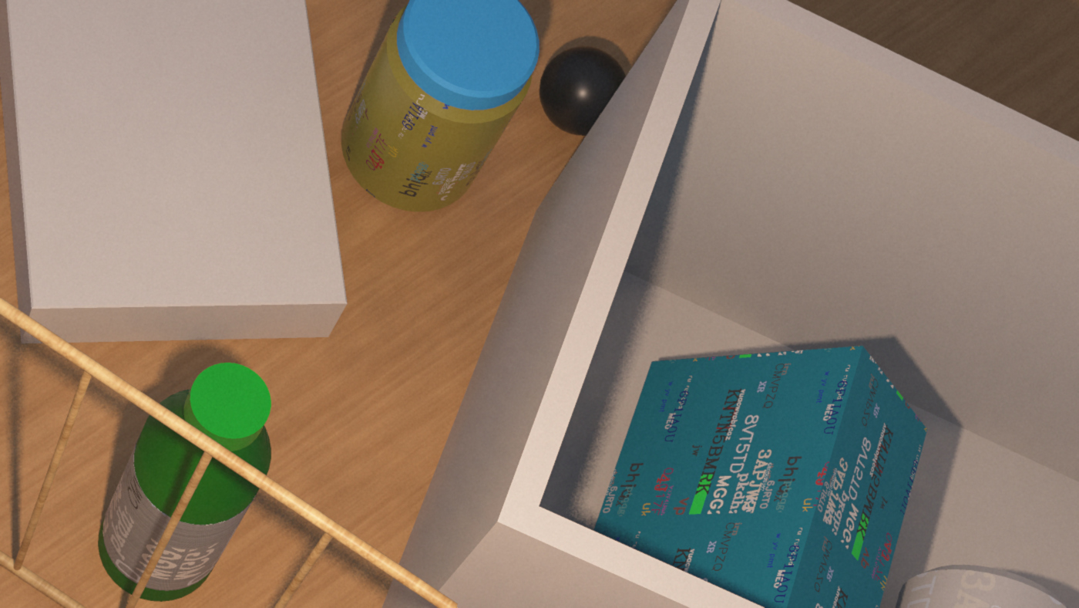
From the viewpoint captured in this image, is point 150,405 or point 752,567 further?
point 752,567

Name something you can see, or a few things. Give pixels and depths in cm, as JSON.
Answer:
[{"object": "ball", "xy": [579, 87], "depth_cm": 113.1}]

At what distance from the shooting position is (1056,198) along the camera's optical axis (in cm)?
98.9

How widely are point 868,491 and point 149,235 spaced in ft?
1.064

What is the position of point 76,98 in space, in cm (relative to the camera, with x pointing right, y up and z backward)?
(-20.2, 9.0, -104.8)

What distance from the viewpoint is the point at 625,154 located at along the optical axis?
3.025 feet

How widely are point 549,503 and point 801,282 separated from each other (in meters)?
0.154

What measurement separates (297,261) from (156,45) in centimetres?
11.9

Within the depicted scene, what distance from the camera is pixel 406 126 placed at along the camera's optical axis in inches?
41.49

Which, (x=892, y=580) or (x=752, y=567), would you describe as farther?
(x=892, y=580)

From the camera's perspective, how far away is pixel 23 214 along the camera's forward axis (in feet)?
3.343

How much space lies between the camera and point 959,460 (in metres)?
1.151

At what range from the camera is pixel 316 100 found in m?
1.085

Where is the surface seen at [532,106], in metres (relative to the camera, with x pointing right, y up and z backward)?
(-0.003, 0.096, -1.165)

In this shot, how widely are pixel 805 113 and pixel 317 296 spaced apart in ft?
0.739

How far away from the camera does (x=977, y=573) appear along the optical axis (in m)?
1.039

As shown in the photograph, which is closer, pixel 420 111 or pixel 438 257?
pixel 420 111

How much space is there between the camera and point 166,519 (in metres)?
0.923
